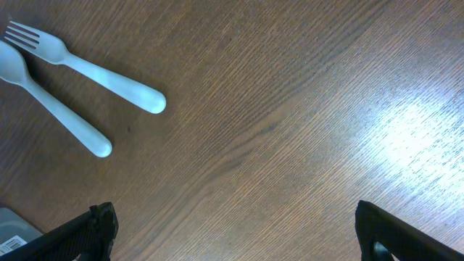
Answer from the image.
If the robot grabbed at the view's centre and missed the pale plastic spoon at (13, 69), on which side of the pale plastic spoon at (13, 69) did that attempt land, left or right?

right

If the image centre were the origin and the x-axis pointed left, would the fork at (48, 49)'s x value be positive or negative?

positive

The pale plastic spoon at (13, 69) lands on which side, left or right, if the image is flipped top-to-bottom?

left

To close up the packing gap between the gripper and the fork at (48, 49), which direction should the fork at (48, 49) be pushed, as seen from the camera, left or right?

right

